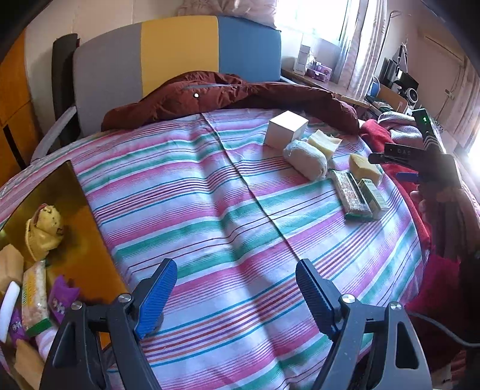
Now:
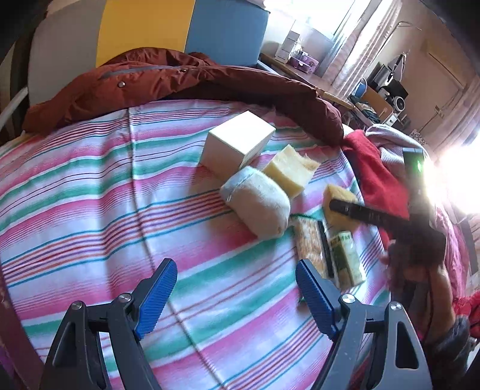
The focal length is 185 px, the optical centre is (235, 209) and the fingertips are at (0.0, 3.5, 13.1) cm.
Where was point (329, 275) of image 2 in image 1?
[361, 202]
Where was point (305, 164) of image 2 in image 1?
[331, 140]
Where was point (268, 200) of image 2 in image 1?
[312, 153]
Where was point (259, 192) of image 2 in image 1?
[306, 149]
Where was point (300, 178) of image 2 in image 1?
[329, 146]
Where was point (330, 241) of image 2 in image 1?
[358, 185]
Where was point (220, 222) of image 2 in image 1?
[285, 172]
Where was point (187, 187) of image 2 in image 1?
[260, 155]
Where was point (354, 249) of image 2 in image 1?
[377, 191]
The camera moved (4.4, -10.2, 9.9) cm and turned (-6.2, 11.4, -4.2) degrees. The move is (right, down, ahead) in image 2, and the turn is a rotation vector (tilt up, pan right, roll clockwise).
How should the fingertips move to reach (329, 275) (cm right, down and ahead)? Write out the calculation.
Same point in image 1: (361, 202)
Lens distortion: too large to triangulate
Estimated depth: about 18.0 cm
Right of the camera: about 10.6 cm
Down from the camera: about 7.4 cm
Offset = (right, down, depth) - fingertips = (10.6, 7.4, 18.0) - (0.0, 3.5, 13.1) = (10.6, 3.9, 4.9) cm
Is that point where the fingertips would close? no
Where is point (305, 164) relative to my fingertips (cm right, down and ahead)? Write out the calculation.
Same point in image 1: (331, 140)
Lens distortion: too large to triangulate
Estimated depth: about 24.1 cm
Right of the camera: about 9.8 cm
Down from the camera: about -6.3 cm
Offset = (right, down, depth) - fingertips = (9.8, -6.3, 24.1) - (0.0, 3.5, 13.1) = (9.8, -9.8, 11.0) cm
Is that point where the fingertips would close? no
